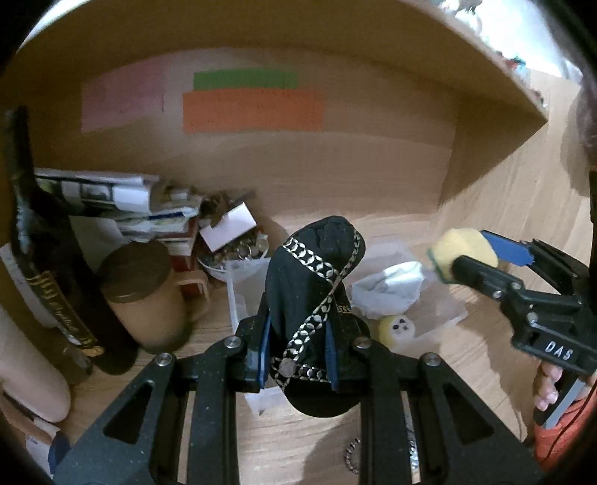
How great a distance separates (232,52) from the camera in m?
0.217

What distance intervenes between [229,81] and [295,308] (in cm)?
30.0

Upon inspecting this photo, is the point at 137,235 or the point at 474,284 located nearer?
the point at 474,284

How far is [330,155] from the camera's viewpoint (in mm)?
348

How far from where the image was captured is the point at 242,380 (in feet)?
0.212

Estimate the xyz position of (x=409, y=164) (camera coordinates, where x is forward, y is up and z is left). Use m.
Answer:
(0.394, 0.155, -0.216)

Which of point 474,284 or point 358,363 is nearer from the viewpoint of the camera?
point 358,363

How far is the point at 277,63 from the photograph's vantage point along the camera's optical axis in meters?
0.244

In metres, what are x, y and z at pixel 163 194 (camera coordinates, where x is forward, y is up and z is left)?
(0.256, 0.063, 0.176)

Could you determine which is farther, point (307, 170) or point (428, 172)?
point (428, 172)

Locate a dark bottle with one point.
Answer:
[44,269]

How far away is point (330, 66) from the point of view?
26.2cm

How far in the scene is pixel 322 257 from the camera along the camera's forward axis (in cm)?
10.6

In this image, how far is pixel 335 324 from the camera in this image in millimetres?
88

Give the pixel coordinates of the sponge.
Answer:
(459, 246)

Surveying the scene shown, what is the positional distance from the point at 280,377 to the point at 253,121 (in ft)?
1.013

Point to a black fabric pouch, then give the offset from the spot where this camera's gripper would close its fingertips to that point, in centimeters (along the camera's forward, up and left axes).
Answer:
(313, 294), offset (-3.4, 1.3, -0.6)

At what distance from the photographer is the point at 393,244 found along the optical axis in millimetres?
325

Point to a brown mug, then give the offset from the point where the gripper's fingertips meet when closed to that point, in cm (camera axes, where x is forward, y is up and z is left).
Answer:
[146,294], offset (3.7, -1.1, 13.7)

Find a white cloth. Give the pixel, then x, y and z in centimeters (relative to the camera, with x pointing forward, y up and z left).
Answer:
(392, 287), at (26.6, -5.5, -11.5)

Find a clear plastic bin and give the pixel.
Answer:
(447, 317)

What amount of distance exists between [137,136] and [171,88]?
0.274ft

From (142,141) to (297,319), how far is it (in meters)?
0.323
